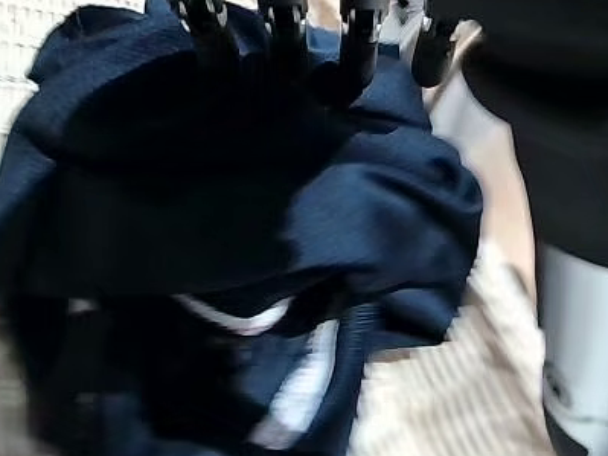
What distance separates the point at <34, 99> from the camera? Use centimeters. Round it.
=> That's 15 centimeters.
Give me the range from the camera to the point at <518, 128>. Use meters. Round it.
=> About 0.07 meters.
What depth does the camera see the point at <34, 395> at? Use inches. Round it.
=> That's 7 inches.
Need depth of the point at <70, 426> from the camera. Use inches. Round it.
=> Roughly 7 inches.
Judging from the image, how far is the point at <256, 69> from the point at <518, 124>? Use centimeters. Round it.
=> I'd say 10 centimeters.
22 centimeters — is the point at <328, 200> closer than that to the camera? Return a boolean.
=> True
